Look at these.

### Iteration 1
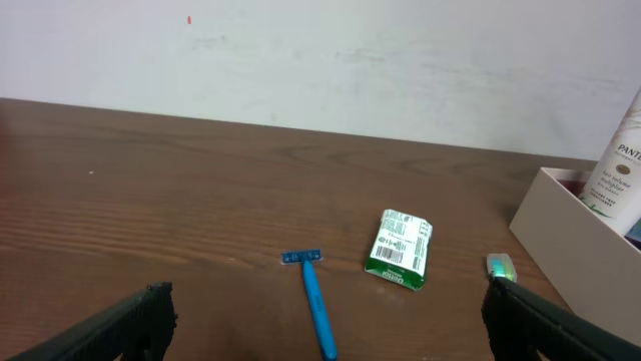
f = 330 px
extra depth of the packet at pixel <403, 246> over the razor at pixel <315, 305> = 5.5 cm.
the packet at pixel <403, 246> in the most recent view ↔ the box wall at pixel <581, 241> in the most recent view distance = 16.9 cm.

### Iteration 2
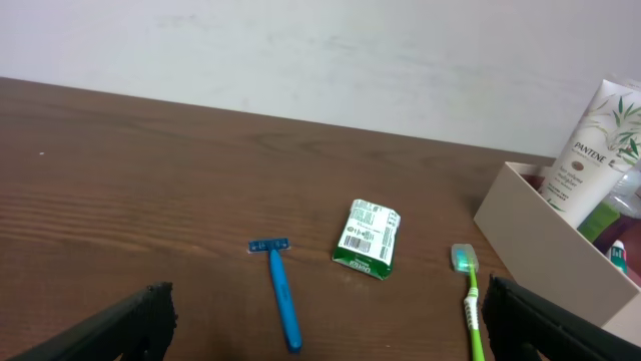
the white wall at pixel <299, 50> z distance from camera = 53.5 cm.
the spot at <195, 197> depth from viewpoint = 37.1 cm.
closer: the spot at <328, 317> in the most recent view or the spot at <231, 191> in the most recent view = The spot at <328, 317> in the most recent view.
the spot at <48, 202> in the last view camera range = 32.1 cm.
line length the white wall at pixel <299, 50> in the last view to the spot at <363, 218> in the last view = 32.5 cm.
